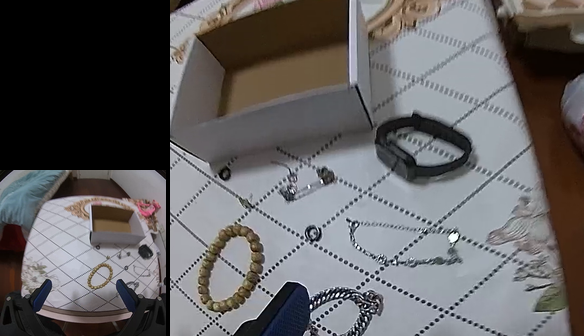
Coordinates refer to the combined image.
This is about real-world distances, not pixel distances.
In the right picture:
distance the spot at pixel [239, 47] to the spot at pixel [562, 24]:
0.612 m.
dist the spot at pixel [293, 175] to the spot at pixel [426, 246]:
0.131 m.
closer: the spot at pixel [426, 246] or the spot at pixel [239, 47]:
The spot at pixel [426, 246].
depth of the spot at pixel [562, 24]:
0.572 m.
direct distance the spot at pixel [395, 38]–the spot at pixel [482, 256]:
0.228 m.
